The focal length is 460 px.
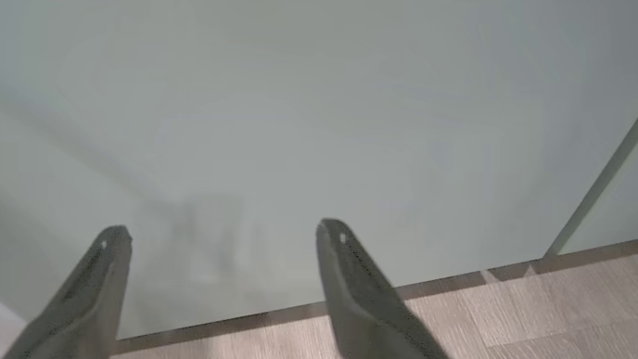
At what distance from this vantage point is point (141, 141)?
0.199m

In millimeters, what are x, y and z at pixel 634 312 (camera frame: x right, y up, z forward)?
(299, -128, 491)

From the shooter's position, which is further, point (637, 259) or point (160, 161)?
point (637, 259)

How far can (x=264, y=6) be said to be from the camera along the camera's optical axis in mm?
169

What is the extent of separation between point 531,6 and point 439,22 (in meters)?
0.041

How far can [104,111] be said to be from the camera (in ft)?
0.593

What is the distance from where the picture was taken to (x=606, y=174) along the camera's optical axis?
0.345 m

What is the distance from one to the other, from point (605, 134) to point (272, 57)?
0.222 m

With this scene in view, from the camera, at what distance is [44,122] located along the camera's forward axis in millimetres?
175

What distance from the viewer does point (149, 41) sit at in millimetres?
163

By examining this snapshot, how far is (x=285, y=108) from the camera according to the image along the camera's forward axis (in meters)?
0.211

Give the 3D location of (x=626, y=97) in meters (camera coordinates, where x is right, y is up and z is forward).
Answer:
(0.166, 0.045, 0.280)

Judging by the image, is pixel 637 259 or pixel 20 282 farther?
pixel 637 259

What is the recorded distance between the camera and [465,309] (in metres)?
0.492

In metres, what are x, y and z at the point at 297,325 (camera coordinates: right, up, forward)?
(-0.024, -0.149, 0.466)

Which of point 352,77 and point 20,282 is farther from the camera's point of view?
point 20,282

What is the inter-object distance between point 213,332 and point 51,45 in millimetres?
369

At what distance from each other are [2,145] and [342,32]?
0.155 meters

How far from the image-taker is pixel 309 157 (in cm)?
24.3

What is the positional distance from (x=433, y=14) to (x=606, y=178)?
0.222 metres

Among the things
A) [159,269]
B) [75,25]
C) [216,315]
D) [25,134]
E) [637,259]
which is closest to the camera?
[75,25]

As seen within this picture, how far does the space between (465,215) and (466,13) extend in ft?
0.560

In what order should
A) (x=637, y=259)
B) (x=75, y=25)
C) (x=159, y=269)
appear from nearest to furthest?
(x=75, y=25) < (x=159, y=269) < (x=637, y=259)
